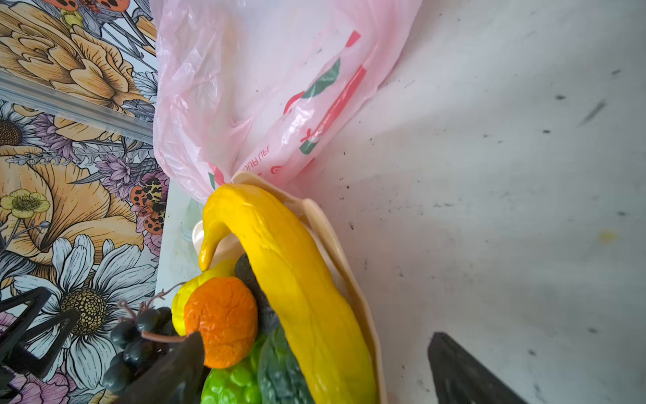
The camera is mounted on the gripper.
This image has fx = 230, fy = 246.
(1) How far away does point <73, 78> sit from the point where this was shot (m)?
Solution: ~0.490 m.
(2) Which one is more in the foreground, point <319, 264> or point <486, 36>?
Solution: Point <319, 264>.
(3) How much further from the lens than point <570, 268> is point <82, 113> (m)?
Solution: ~0.461 m.
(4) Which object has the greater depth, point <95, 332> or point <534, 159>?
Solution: Point <95, 332>.
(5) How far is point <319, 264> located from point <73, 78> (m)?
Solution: ~0.704 m.
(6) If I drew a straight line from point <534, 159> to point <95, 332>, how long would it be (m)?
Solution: ~0.836 m.
